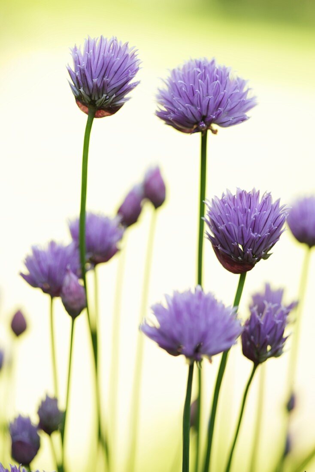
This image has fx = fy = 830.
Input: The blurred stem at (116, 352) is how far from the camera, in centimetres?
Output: 40.4
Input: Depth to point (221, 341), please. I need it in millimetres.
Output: 248
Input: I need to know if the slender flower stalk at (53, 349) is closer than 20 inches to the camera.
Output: yes
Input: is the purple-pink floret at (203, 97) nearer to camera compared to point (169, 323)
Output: no
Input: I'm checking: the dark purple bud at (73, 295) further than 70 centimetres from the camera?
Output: no
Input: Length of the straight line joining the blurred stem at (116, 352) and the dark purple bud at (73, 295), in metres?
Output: 0.114
